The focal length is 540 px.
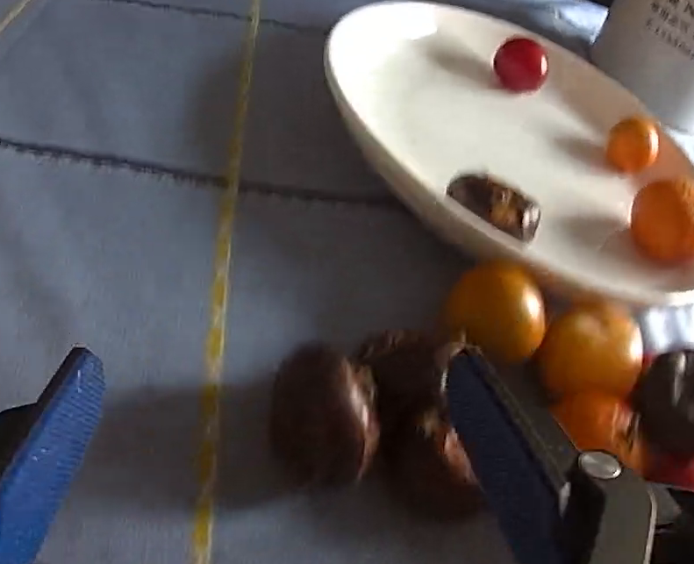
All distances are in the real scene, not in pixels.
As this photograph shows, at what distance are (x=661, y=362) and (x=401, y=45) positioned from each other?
242 mm

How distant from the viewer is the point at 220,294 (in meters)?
0.189

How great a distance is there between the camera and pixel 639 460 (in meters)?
0.150

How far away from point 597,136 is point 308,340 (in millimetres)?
270

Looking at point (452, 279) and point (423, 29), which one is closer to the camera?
point (452, 279)

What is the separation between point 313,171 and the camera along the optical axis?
243 mm

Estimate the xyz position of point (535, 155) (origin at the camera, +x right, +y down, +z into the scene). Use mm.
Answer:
(112, -71, 298)

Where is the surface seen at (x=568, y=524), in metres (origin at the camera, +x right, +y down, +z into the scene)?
(0.035, 0.037, 0.072)

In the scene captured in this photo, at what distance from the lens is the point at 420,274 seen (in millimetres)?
222

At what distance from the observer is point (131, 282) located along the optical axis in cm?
18.0

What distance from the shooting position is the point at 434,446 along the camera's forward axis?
0.503ft

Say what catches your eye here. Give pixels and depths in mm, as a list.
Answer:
- dark brown fruits (326, 422): 135 mm

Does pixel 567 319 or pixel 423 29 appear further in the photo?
pixel 423 29

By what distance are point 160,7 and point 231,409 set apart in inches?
11.01

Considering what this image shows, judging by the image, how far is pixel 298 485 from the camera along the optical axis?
0.508ft

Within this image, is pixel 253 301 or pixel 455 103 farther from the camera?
pixel 455 103

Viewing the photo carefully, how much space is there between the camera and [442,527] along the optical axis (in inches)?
6.22

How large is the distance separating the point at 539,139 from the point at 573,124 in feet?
0.164
